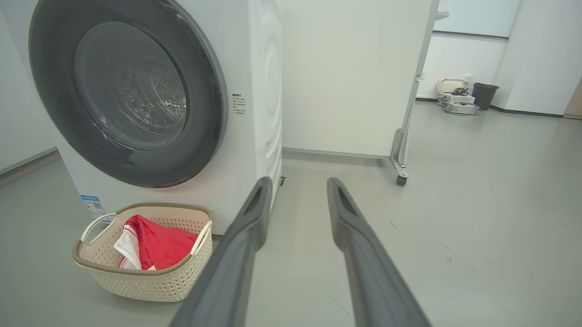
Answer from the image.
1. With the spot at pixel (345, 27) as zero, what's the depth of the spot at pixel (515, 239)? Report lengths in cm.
-18.0
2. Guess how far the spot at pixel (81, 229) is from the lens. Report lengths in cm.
74.8
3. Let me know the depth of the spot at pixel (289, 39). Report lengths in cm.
93.3
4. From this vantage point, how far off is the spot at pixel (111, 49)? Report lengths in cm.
48.2
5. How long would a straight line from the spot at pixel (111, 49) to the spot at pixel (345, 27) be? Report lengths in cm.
80.2
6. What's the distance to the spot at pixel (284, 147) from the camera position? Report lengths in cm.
119.6
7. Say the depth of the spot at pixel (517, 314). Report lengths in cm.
48.6
